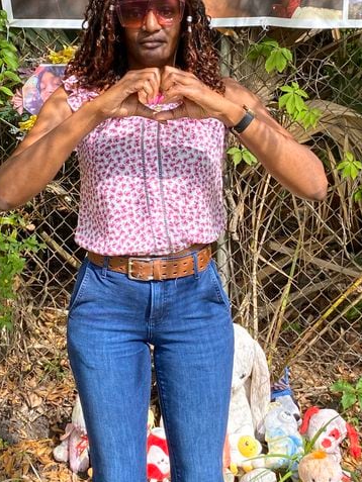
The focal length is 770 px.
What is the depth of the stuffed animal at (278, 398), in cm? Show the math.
Endpoints: (287, 366), (261, 433)
Real span ≈ 30.0 cm
Span in the image = √((287 - 261)² + (433 - 366)²) = 72 px
Distance = focal length · real span / span in the image = 770 · 30.0 / 72 = 320.8 cm
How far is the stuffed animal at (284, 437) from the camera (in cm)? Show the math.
Endpoints: (278, 398), (289, 469)
Real span ≈ 27.6 cm
Span in the image = √((289 - 278)² + (469 - 398)²) = 72 px
Distance = focal length · real span / span in the image = 770 · 27.6 / 72 = 295.2 cm
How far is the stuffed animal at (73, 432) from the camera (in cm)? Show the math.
Endpoints: (77, 396), (79, 474)
Real span ≈ 31.3 cm
Span in the image = √((79 - 77)² + (474 - 396)²) = 78 px
Distance = focal length · real span / span in the image = 770 · 31.3 / 78 = 309.0 cm
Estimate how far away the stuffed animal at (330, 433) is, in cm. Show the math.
Endpoints: (299, 428), (359, 441)
Real span ≈ 23.9 cm
Span in the image = √((359 - 299)² + (441 - 428)²) = 61 px
Distance = focal length · real span / span in the image = 770 · 23.9 / 61 = 301.7 cm
